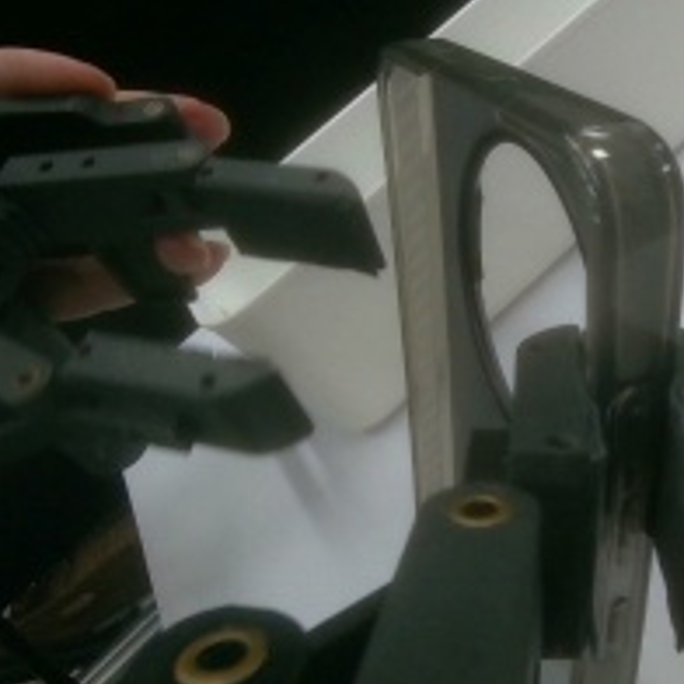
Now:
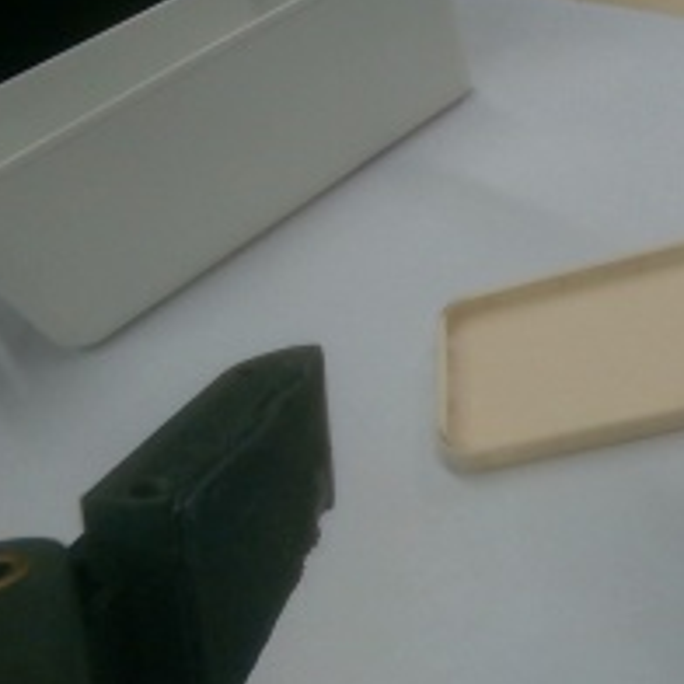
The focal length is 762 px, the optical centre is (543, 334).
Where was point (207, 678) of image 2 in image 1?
on the gripper
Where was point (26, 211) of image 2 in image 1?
[309, 312]
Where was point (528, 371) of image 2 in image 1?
out of view
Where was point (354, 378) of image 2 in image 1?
hidden
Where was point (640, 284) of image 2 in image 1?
out of view
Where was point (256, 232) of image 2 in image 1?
[521, 292]
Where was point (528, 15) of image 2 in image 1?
out of view
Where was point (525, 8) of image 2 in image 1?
out of view
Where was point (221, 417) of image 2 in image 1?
on the gripper
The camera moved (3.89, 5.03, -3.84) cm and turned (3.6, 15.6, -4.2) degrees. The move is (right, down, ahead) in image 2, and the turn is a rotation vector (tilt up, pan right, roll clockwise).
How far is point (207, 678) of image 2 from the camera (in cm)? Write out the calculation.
In image 1: it moves with the camera, so can't triangulate
Depth ≈ 6.7 cm
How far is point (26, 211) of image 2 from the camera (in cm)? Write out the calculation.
In image 1: (309, 312)
Lens distortion: small
Corrected for the turn = (309, 312) rotated by (-3.6, -15.6, 4.2) degrees = (56, 333)
Parallax in y = 333 − 211 = 122 px
Pixels from centre = 333 − 334 = -1 px
Depth = (focal length × move down − pixels from centre × move ahead) / parallax = (762 × 5.03 − (-1) × (-3.84)) / 122 = (3832.86 − 3.84) / 122 = 3829.02 / 122 = 31.4 cm
